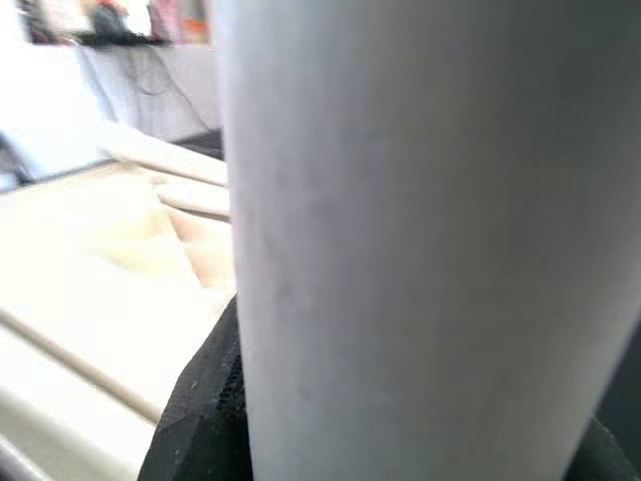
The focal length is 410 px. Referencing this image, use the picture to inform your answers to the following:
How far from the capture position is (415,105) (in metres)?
0.040

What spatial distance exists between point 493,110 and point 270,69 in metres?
0.023

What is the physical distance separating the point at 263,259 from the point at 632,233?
1.76 inches

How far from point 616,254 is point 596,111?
0.018m

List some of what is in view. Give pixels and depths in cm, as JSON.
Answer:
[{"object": "leg", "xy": [421, 241], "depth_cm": 4.5}]

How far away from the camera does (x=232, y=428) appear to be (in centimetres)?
6.0

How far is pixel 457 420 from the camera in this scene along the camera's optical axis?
0.056 metres

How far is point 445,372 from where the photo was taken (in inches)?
2.07

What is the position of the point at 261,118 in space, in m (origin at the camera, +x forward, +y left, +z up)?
(0.047, 0.007, 0.014)

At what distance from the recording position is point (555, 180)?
4.2 centimetres

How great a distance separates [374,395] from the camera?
5.5 centimetres

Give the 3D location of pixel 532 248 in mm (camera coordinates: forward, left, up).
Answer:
(45, -24, -1)

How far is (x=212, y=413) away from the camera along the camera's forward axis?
5.9 cm

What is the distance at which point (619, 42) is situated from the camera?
0.037m

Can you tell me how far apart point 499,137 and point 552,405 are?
1.64 inches
